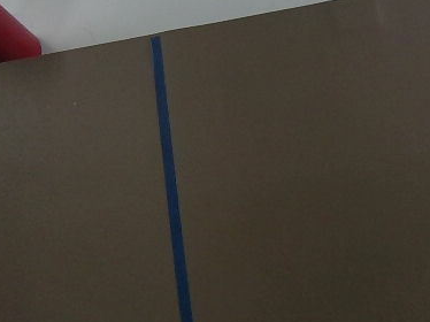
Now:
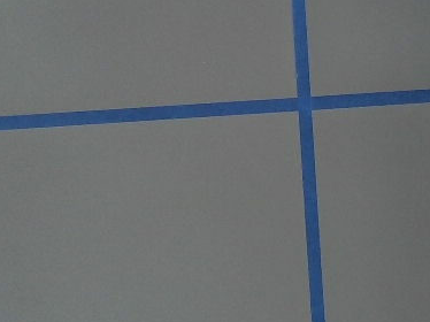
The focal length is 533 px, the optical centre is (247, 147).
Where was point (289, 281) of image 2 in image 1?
out of view
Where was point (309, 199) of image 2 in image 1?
out of view
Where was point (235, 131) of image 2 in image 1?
out of view
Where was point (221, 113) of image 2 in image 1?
out of view
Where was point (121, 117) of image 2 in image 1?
out of view
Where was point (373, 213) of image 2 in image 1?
out of view
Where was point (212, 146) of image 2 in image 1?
out of view
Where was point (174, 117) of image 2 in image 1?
out of view
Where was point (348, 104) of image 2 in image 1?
out of view
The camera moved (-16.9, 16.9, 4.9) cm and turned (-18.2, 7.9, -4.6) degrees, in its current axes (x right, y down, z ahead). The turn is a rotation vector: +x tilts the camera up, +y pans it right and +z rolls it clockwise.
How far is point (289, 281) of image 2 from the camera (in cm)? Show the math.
In image 1: out of view, so can't triangulate
Depth ≈ 39.8 cm
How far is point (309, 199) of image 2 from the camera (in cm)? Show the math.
In image 1: out of view, so can't triangulate
Depth ≈ 39.7 cm
